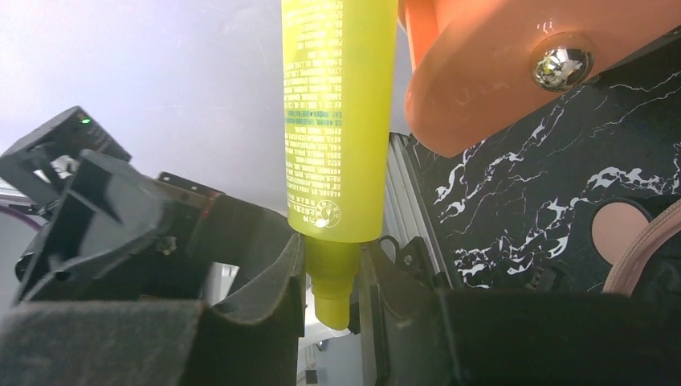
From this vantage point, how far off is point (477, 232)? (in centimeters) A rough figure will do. Roughly 43 cm
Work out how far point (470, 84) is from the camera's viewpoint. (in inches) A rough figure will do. Roughly 6 in
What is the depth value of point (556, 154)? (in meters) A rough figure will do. Roughly 0.35 m
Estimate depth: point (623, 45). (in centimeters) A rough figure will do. Roughly 14 cm
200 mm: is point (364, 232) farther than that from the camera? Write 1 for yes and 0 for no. 0
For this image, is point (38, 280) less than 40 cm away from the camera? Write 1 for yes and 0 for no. 1
